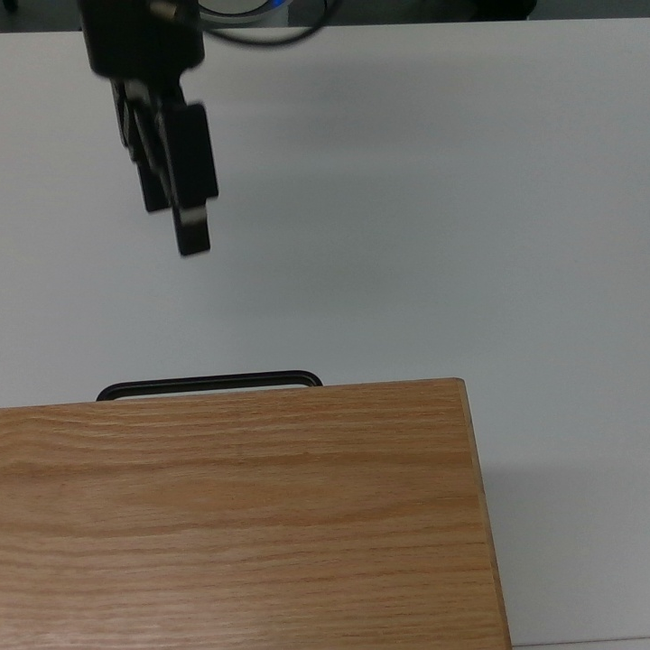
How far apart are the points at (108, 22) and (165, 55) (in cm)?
3.8
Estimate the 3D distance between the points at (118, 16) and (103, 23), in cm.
1.2
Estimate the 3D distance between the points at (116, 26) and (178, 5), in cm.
3.9
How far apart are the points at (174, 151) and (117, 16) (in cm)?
8.5
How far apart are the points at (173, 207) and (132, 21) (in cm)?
11.6
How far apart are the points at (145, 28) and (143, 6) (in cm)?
1.2
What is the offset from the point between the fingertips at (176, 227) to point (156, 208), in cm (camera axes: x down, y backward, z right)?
-1.8, -3.2, -2.0
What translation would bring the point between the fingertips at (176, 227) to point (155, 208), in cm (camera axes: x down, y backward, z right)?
-1.8, -3.2, -2.1
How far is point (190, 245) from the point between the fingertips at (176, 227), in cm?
5.5
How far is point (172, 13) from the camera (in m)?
0.485
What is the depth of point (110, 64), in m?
0.495
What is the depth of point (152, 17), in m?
0.483
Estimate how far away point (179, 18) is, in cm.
49.0
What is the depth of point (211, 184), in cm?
50.5
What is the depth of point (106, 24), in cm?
48.3
